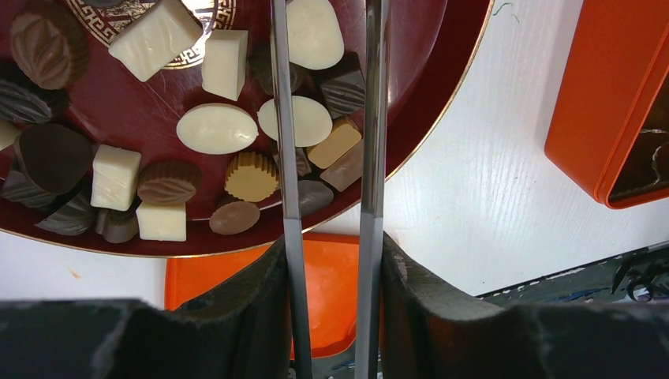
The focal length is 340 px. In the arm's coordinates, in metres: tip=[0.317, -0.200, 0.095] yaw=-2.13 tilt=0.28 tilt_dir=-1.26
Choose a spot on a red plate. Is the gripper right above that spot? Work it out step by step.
Red plate: at (126, 112)
Where the gripper would land: (316, 156)
Offset right in the image ~ -0.097 m
Offset up in the image ~ 0.030 m
Image right, in the arm's axes = (cos(yaw), sin(yaw)) = (cos(-2.13), sin(-2.13)) = (-0.531, -0.848)
Image up, in the arm's axes = (-sin(yaw), cos(yaw)) = (0.848, -0.531)
Move = offset right * image right + offset up * image up = -0.097 * (-0.531, -0.848) + 0.030 * (0.848, -0.531) = (0.077, 0.066) m
New position = tip + move = (0.317, -0.200) + (0.077, 0.066) = (0.394, -0.134) m
Distance to move = sqrt(0.077**2 + 0.066**2) = 0.101 m
Lined up (within 0.02 m)? 0.101 >= 0.02, so no
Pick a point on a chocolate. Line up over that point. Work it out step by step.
Chocolate: at (170, 179)
Where the gripper would land: (316, 156)
Offset right in the image ~ -0.083 m
Offset up in the image ~ -0.007 m
Image right, in the arm's axes = (cos(yaw), sin(yaw)) = (cos(-2.13), sin(-2.13)) = (-0.531, -0.848)
Image up, in the arm's axes = (-sin(yaw), cos(yaw)) = (0.848, -0.531)
Move = offset right * image right + offset up * image up = -0.083 * (-0.531, -0.848) + (-0.007) * (0.848, -0.531) = (0.038, 0.074) m
New position = tip + move = (0.317, -0.200) + (0.038, 0.074) = (0.355, -0.126) m
Distance to move = sqrt(0.038**2 + 0.074**2) = 0.083 m
Lined up before moving (within 0.02 m)? 0.083 >= 0.02, so no
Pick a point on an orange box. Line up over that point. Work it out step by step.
Orange box: at (616, 69)
Where the gripper would land: (316, 156)
Offset right in the image ~ 0.163 m
Offset up in the image ~ 0.045 m
Image right, in the arm's axes = (cos(yaw), sin(yaw)) = (cos(-2.13), sin(-2.13)) = (-0.531, -0.848)
Image up, in the arm's axes = (-sin(yaw), cos(yaw)) = (0.848, -0.531)
Move = offset right * image right + offset up * image up = 0.163 * (-0.531, -0.848) + 0.045 * (0.848, -0.531) = (-0.048, -0.162) m
New position = tip + move = (0.317, -0.200) + (-0.048, -0.162) = (0.269, -0.362) m
Distance to move = sqrt((-0.048)**2 + (-0.162)**2) = 0.169 m
Lined up before moving (within 0.02 m)? 0.169 >= 0.02, so no
